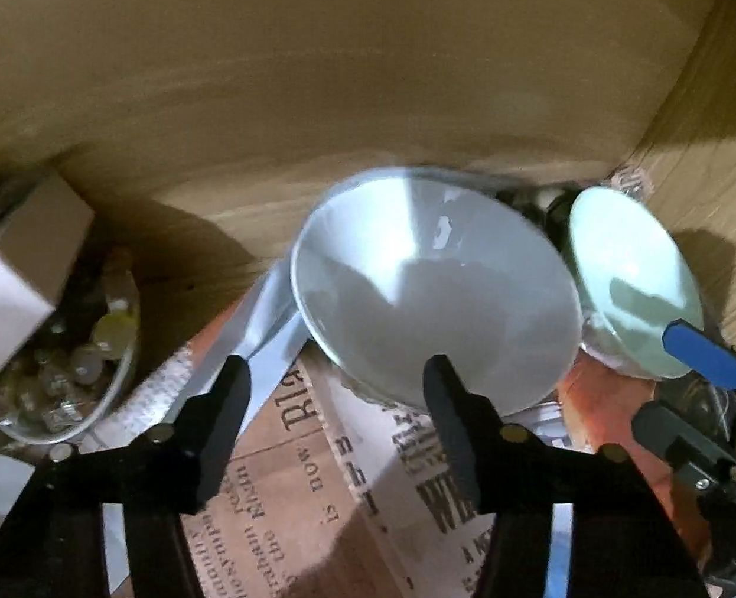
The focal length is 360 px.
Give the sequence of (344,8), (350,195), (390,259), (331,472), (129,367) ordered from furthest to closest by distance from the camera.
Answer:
1. (390,259)
2. (350,195)
3. (331,472)
4. (129,367)
5. (344,8)

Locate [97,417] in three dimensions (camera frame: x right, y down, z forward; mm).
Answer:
(-106, 51, 109)

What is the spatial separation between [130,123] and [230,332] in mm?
98

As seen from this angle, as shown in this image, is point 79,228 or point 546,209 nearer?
point 79,228

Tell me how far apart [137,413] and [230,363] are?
6.4cm

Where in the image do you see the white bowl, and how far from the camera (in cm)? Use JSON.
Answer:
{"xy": [433, 289], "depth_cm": 20.1}

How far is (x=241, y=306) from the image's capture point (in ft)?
0.464

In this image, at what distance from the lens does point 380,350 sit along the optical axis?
182 mm

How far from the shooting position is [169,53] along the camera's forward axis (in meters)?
0.092

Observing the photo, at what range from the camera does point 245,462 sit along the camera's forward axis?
14.5 cm

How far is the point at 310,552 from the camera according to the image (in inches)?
5.15

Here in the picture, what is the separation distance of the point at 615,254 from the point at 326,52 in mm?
237

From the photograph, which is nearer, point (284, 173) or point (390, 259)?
point (284, 173)

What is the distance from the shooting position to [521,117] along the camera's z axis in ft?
0.597

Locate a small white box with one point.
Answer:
(14, 278)

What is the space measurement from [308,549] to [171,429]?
10.1cm

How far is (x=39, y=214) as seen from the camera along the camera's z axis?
90 millimetres

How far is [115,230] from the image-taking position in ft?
0.488

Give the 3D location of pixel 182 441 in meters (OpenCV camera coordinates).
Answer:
(-0.042, 0.034, 0.071)
